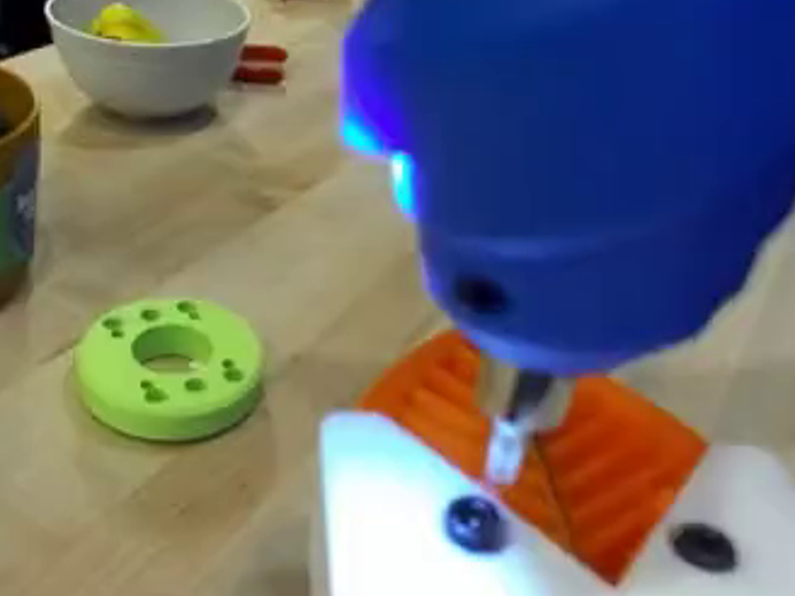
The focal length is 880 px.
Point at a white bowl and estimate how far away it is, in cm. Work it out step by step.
Pixel: (149, 81)
Edges: (56, 47), (241, 47)
Apparent span = 241 - 56 = 185 px
True span ≈ 13.0 cm
Depth = focal length * true span / apparent span = 880 * 13.0 / 185 = 61.8 cm
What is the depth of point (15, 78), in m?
0.471
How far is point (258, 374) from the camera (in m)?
0.411
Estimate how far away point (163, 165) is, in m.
0.613
